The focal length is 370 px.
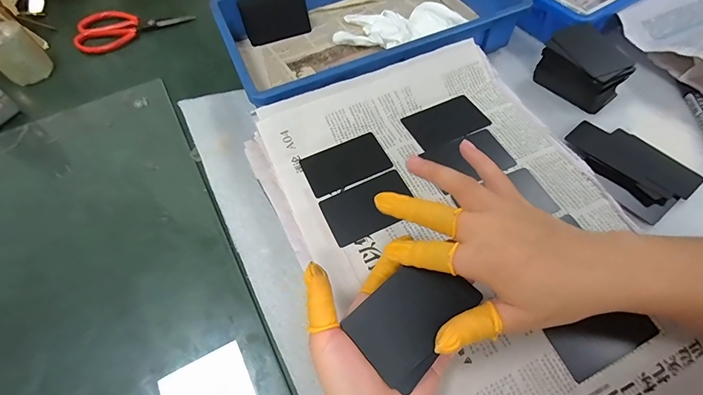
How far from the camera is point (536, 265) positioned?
22.1 centimetres

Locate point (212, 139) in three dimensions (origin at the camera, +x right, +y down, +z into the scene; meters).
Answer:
(-0.165, -0.070, 0.438)

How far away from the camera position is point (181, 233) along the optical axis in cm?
39.1

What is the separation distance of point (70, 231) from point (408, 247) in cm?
36.1

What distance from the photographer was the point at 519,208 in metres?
0.250

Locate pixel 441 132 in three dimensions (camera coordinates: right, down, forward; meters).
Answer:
(0.097, -0.070, 0.397)

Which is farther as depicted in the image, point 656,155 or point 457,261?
point 656,155

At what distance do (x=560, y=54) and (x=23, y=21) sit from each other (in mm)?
756

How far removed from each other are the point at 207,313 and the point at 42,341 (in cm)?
14.2

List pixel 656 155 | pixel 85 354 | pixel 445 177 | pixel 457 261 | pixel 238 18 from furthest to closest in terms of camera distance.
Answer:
pixel 238 18, pixel 656 155, pixel 85 354, pixel 445 177, pixel 457 261

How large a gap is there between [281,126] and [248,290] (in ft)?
0.559

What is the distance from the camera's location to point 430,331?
0.260 metres

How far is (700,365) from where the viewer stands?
285 mm

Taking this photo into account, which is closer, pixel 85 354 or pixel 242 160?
pixel 85 354

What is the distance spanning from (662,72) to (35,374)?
0.754 metres

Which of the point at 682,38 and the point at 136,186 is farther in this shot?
the point at 682,38

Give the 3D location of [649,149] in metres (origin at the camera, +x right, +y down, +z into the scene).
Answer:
(0.340, -0.055, 0.422)

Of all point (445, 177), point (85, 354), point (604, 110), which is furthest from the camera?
point (604, 110)

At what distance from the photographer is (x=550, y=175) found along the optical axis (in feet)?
1.180

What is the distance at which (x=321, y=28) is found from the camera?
1.848 ft

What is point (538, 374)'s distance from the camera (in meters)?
0.275

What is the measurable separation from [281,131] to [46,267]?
269mm

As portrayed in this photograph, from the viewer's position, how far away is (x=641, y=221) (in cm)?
37.1
